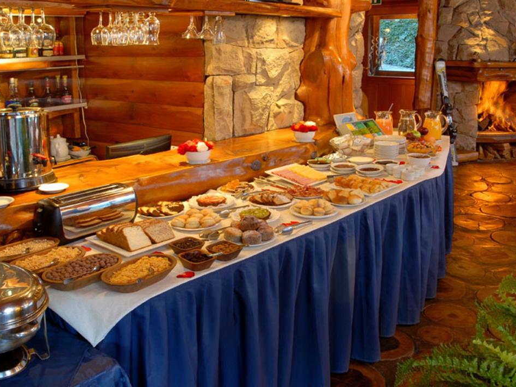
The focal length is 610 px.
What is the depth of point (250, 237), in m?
2.604
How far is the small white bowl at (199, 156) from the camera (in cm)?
345.1
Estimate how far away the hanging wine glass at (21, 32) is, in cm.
288.3
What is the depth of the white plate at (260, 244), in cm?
263.2
